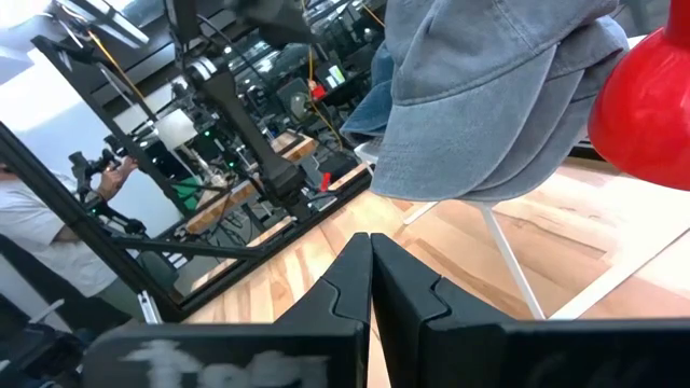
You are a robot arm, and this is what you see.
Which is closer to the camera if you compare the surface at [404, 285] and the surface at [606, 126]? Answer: The surface at [404, 285]
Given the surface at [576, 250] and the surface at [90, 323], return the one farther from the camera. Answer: The surface at [90, 323]
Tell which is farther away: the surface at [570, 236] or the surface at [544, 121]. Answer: The surface at [570, 236]
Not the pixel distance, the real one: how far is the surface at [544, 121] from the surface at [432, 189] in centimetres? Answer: 9.0 cm
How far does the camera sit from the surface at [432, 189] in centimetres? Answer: 25.5 cm
